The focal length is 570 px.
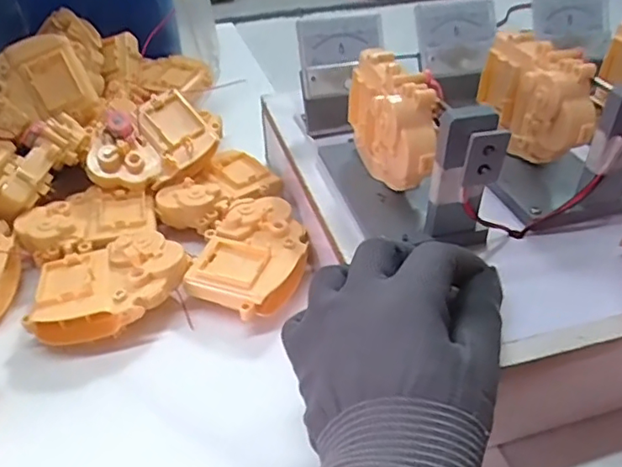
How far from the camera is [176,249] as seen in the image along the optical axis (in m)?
0.386

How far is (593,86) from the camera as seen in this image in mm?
343

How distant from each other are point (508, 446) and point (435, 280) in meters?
0.125

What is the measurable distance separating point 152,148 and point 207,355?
7.39 inches

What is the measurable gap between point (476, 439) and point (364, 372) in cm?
5.0

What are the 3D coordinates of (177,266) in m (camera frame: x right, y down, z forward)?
(-0.089, 0.022, 0.380)

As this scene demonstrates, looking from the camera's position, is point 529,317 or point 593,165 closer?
point 529,317

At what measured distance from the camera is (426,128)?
310 millimetres

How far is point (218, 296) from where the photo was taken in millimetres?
377

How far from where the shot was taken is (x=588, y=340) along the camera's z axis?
0.906 ft

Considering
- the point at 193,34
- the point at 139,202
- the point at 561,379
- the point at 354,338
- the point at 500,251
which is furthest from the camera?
the point at 193,34

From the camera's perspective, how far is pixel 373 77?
34.5 centimetres

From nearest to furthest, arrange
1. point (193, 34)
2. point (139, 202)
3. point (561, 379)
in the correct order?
point (561, 379) → point (139, 202) → point (193, 34)

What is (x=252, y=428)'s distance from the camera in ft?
1.044

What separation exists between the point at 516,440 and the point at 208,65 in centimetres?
48.0

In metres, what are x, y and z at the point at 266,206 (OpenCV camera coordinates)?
(-0.034, -0.021, 0.426)

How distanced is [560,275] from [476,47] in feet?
0.847

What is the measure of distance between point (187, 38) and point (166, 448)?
0.443 m

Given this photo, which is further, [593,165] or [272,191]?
[272,191]

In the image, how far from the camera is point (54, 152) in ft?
1.434

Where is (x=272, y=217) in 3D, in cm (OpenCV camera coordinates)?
(-2.8, -1.1, 41.6)

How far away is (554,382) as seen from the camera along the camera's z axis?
0.288m
